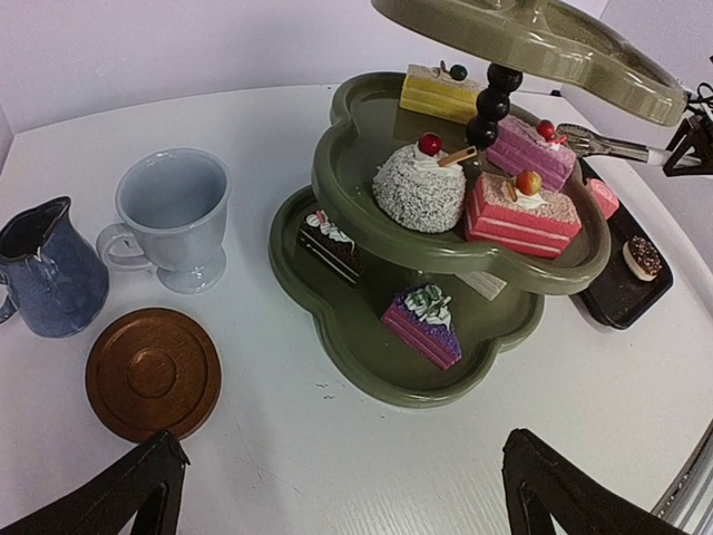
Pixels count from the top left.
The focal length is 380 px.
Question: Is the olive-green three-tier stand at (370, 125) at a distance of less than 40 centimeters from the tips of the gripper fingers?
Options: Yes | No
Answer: Yes

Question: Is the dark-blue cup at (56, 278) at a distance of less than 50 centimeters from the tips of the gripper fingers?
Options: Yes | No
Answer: Yes

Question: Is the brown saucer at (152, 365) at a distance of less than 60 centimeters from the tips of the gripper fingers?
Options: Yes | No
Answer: Yes

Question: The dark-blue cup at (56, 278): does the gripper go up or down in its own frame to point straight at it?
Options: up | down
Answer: down

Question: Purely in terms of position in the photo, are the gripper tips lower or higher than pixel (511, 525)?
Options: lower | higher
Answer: higher

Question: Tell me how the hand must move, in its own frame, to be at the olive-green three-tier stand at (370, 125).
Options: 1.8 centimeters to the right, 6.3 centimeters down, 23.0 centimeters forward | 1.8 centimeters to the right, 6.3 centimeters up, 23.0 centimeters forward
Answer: 1.8 centimeters to the right, 6.3 centimeters up, 23.0 centimeters forward

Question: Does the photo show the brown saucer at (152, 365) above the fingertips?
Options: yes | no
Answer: yes

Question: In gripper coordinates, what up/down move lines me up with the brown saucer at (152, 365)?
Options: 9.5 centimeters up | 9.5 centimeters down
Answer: 9.5 centimeters down

